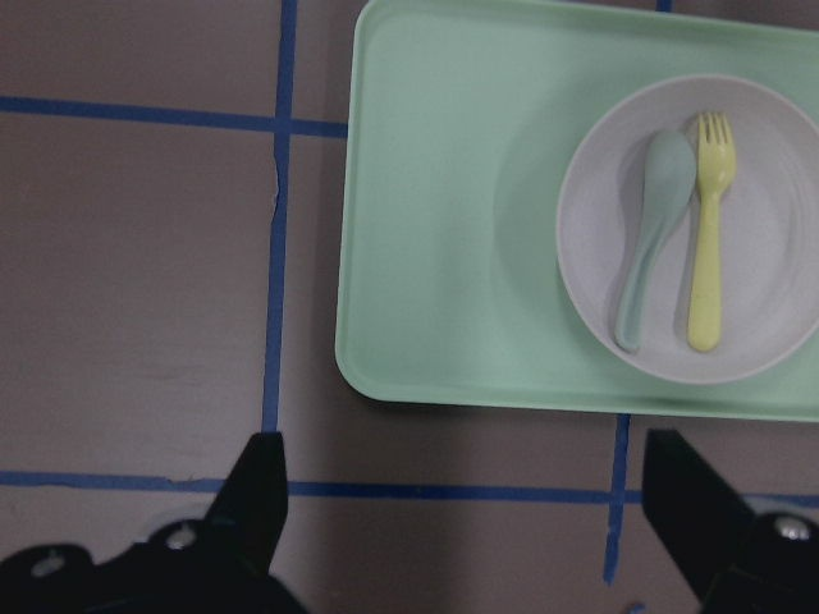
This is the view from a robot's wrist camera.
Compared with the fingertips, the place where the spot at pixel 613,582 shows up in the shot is lower.
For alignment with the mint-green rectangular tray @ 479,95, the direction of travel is right.
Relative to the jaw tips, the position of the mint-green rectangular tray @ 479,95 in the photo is higher.
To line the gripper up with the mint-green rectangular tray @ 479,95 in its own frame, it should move 0.021 meters to the right and 0.124 meters up.
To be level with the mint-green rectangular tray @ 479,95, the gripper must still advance 0.259 meters.
